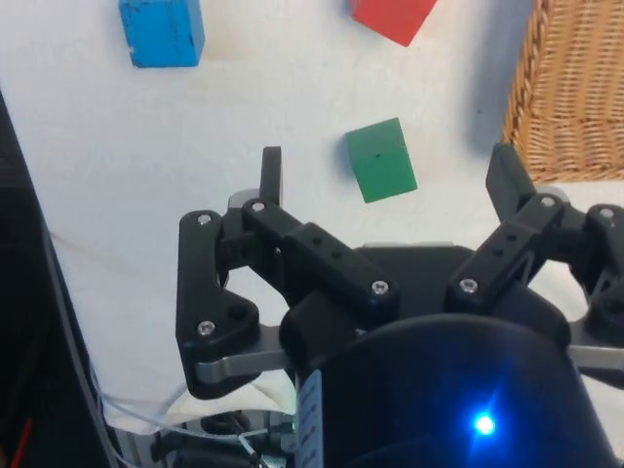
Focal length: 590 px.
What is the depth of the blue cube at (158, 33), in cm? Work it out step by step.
Real span ≈ 6.0 cm
Edges: (125, 33), (203, 33)
Span in pixels = 203 − 125 = 78 px
Distance from the camera = focal length × real span ÷ span in pixels = 590 × 6.0 ÷ 78 = 45.4 cm
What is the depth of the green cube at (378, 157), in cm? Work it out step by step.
Real span ≈ 6.7 cm
Edges: (370, 126), (390, 196)
Span in pixels = √((390 − 370)² + (196 − 126)²) = 73 px
Distance from the camera = focal length × real span ÷ span in pixels = 590 × 6.7 ÷ 73 = 54.2 cm
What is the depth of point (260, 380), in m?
0.779
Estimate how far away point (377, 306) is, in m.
0.136
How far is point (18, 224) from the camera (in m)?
1.490
